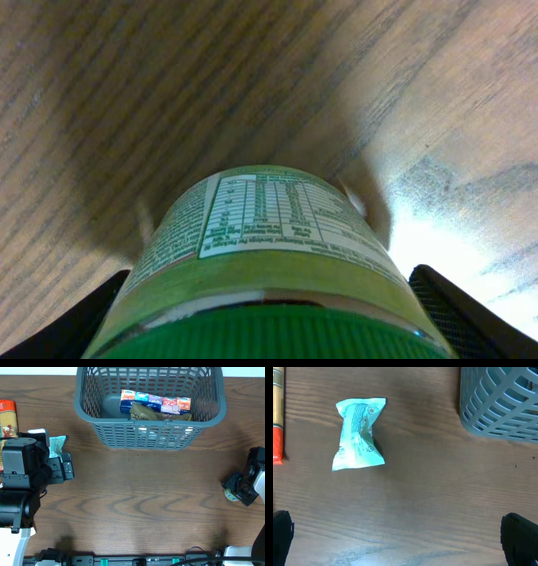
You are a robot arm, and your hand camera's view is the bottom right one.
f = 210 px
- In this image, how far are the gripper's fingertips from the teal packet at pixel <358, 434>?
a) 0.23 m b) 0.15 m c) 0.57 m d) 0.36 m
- a
